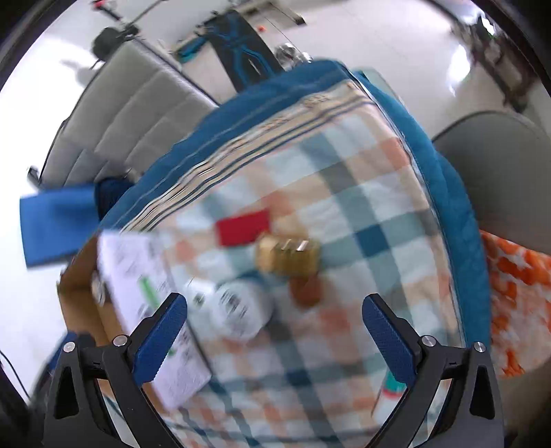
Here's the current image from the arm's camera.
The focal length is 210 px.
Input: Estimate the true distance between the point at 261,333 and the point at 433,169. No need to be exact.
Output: ~11 inches
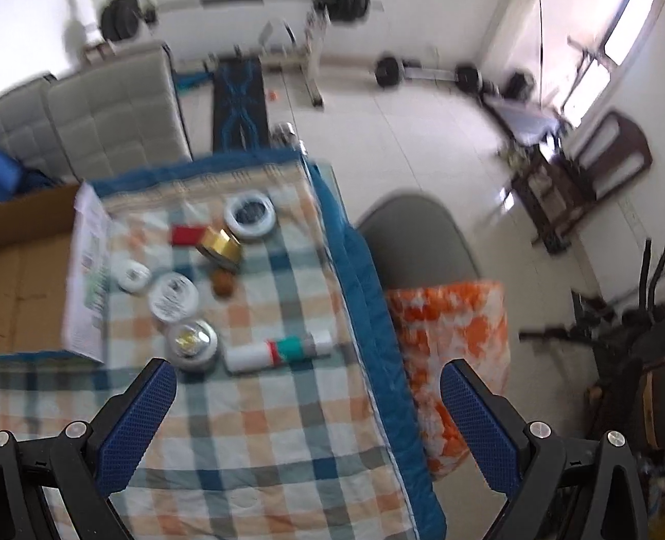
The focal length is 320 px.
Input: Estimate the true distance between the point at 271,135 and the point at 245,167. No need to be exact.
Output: ~42 inches
